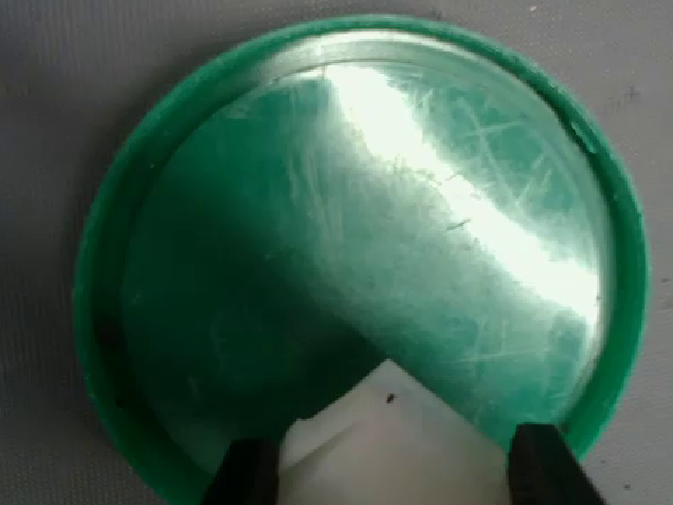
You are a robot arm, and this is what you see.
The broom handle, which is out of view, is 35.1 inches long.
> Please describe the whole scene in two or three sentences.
A round green lid or shallow dish with a raised rim and a scratched, shiny surface lies on a grey surface. A white, pointed piece with a small dark speck reaches in from the bottom edge, with a dark gripper-like part on each side of it. A bright streak of reflected light crosses the upper right of the green surface.
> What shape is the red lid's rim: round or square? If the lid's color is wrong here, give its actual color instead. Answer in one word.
Green
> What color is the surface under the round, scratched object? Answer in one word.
Grey
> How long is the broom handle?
The broom handle is 35.1 inches long.
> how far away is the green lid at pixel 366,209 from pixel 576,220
Pixel 576,220 and the green lid at pixel 366,209 sit about 3.4 cm from each other.
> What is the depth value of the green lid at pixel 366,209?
The depth of the green lid at pixel 366,209 is 13.0 cm.
